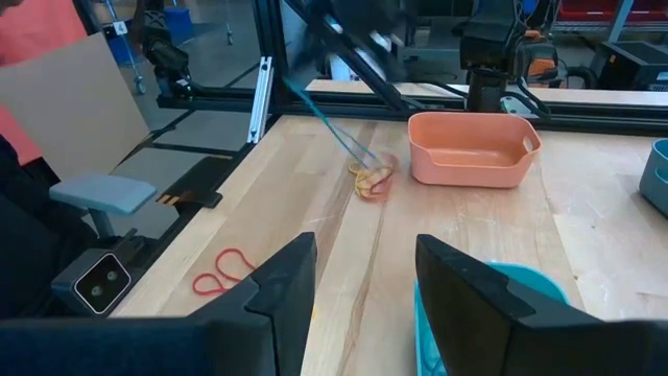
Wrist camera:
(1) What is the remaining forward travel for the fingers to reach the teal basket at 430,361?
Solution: about 95 mm
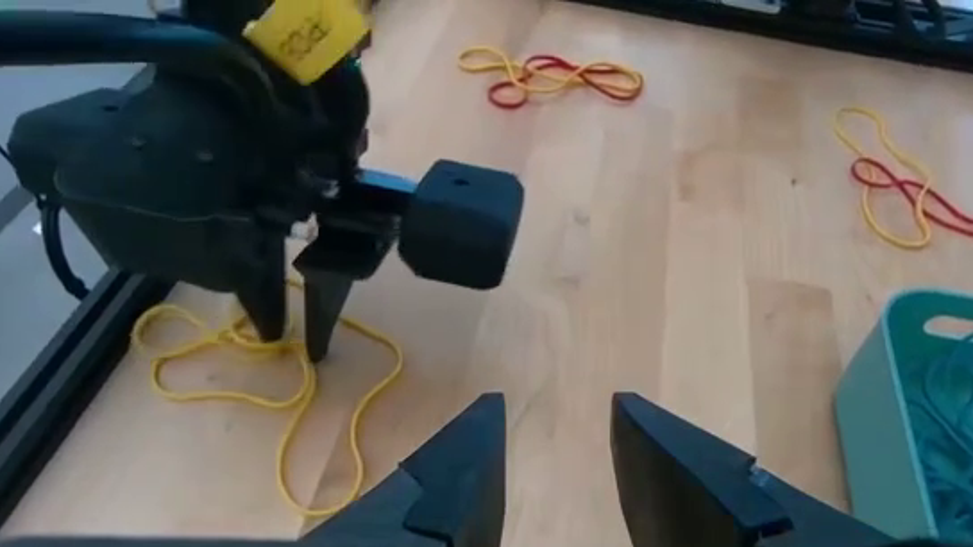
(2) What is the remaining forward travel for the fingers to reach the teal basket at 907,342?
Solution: about 155 mm
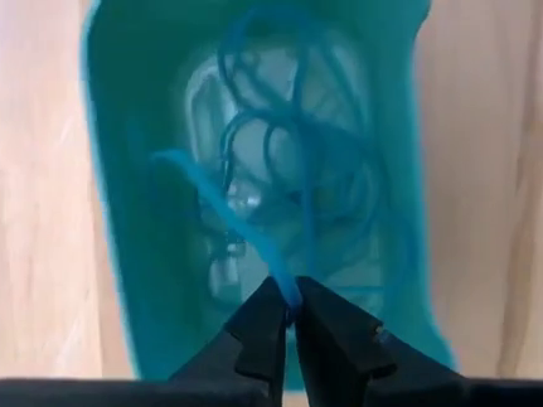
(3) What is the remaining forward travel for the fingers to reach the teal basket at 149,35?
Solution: about 60 mm
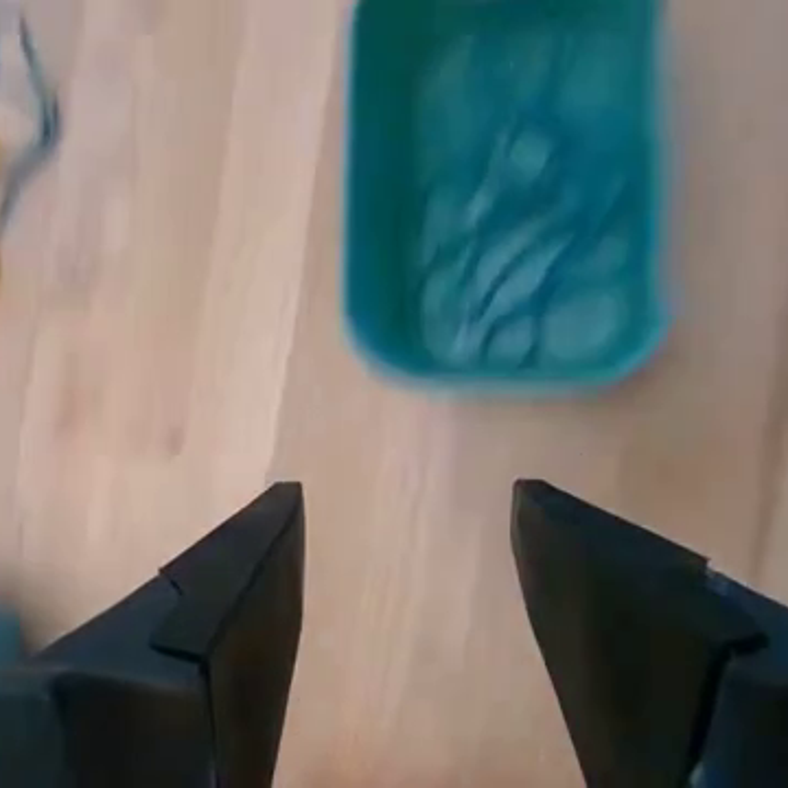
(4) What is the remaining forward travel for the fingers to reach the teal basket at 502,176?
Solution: about 200 mm
